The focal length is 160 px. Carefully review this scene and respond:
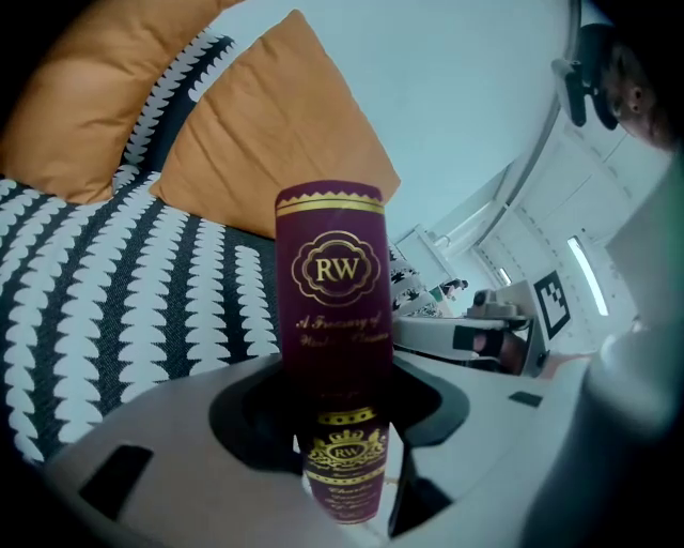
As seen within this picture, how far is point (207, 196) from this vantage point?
205 millimetres

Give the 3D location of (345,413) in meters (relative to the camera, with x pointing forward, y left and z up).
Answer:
(0.068, -0.003, -0.074)

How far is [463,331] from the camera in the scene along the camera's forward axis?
0.342ft

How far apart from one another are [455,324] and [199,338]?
0.243 metres

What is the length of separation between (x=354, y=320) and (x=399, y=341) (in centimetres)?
8.4

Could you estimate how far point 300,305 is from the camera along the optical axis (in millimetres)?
70

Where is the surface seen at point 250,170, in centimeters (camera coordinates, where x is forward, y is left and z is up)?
(21.2, 14.0, 16.2)

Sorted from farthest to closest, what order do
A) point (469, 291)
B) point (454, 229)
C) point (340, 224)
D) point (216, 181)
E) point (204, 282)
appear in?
point (469, 291)
point (454, 229)
point (216, 181)
point (204, 282)
point (340, 224)

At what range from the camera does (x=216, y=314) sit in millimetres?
163

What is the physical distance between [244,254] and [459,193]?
1.512 meters

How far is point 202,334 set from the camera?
0.451 feet

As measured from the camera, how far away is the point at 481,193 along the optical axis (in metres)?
1.657

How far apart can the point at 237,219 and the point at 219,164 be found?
0.103 metres

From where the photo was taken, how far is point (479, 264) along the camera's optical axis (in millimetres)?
4140

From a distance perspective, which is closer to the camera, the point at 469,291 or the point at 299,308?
the point at 299,308

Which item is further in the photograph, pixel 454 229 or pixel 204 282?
pixel 454 229

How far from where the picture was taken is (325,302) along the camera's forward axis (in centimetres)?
6.8
